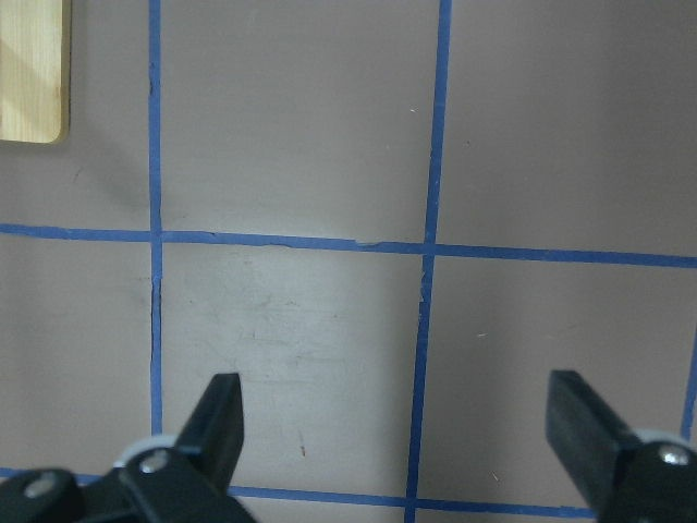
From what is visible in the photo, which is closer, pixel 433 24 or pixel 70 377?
pixel 433 24

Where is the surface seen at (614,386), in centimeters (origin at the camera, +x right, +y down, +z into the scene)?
(22.5, 11.1, 44.4)

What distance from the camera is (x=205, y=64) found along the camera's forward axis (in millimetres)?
419

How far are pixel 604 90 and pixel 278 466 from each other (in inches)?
16.86

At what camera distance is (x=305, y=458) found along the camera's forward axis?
0.46 m

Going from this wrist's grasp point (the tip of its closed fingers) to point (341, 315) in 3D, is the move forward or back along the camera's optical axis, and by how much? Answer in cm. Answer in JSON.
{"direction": "forward", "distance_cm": 28.5}

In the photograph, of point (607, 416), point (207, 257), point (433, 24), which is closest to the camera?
point (607, 416)

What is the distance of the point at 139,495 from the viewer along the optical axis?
0.09 m

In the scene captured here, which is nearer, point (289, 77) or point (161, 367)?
point (289, 77)

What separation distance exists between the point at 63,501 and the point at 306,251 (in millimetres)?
350

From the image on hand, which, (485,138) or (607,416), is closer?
(607,416)

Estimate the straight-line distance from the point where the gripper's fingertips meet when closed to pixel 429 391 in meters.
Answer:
0.31

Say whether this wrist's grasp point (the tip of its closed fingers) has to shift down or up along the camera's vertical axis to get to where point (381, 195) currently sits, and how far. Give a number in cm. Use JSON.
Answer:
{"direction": "up", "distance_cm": 9.3}

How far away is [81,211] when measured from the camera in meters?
0.44

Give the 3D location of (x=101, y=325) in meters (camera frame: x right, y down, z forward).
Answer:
(-0.228, 0.058, 0.454)

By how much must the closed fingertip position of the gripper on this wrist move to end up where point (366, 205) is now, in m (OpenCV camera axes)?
(-0.004, -0.084, 0.271)

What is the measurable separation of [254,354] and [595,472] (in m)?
0.37

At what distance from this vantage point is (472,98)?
1.361 ft

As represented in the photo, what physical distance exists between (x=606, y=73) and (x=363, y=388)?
1.086 feet

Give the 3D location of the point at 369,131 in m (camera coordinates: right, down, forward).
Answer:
(0.010, -0.106, 0.421)

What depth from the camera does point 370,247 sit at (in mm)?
435

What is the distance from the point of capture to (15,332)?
458 millimetres

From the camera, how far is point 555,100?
413 mm

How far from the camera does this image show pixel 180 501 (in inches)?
3.26

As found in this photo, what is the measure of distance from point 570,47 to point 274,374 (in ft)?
1.21

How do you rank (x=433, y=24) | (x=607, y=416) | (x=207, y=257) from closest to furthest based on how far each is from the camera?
(x=607, y=416) < (x=433, y=24) < (x=207, y=257)

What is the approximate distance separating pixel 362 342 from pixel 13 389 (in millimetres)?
324
